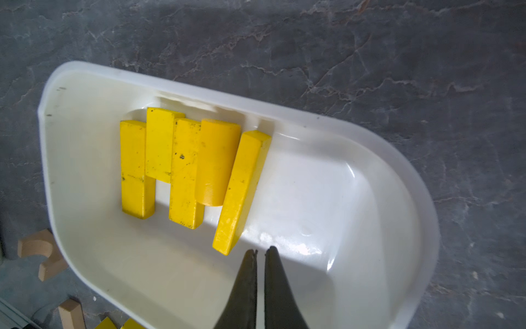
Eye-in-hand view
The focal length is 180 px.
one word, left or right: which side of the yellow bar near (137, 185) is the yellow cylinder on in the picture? right
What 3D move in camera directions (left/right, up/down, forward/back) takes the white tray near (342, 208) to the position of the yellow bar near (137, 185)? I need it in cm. 18.2 left, 1.0 up, 4.2 forward
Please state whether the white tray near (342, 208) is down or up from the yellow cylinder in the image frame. down
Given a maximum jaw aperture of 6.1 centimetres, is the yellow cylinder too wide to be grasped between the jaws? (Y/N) N
